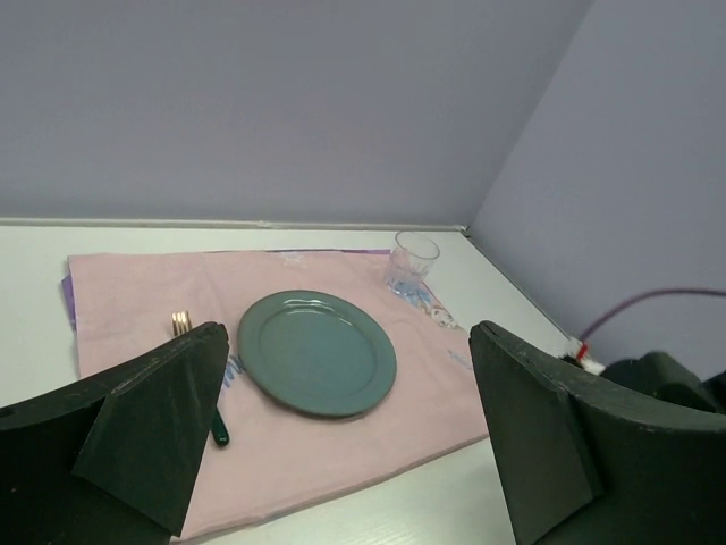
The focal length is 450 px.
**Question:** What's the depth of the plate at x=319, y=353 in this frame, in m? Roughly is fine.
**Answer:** Depth: 0.60 metres.

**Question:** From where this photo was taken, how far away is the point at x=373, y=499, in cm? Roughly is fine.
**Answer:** Approximately 48 centimetres.

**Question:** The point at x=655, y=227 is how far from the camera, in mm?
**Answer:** It's 782 millimetres away.

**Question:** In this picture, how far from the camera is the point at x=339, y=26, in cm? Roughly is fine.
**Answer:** I'd estimate 66 centimetres.

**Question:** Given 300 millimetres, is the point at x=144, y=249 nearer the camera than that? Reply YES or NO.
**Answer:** NO

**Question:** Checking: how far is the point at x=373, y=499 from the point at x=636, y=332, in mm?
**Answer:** I get 620 millimetres.

